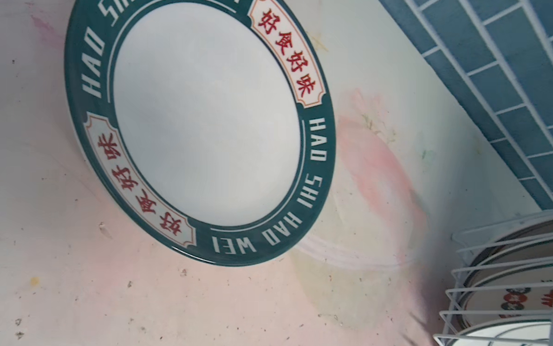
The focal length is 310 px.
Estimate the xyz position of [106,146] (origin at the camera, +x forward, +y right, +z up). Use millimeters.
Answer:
(163, -95, 14)

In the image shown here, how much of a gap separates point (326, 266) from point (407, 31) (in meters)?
0.34

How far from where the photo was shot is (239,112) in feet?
0.86

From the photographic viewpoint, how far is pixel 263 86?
0.28 meters

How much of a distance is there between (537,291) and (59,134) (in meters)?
0.39

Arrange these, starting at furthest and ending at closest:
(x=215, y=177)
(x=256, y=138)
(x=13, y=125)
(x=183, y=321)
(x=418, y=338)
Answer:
(x=418, y=338), (x=256, y=138), (x=215, y=177), (x=183, y=321), (x=13, y=125)

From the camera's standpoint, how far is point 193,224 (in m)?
0.19

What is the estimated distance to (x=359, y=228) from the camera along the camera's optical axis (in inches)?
12.94

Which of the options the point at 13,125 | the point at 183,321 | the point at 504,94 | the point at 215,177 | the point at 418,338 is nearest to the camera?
the point at 13,125

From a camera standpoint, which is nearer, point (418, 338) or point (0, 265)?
point (0, 265)

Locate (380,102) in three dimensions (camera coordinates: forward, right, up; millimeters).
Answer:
(393, 108, 67)

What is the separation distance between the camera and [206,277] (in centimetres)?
20.9

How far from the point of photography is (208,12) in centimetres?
24.6

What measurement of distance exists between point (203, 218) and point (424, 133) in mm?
331

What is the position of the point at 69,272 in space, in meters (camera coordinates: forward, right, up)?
(0.154, -0.118, -0.052)

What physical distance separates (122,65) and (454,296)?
1.289 feet

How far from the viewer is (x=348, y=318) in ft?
0.96

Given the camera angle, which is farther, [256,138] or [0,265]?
[256,138]

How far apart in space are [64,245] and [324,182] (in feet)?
0.63

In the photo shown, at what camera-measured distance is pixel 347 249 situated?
311mm

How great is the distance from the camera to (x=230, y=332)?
0.693ft

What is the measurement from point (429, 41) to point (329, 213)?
308mm

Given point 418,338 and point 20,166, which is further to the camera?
point 418,338
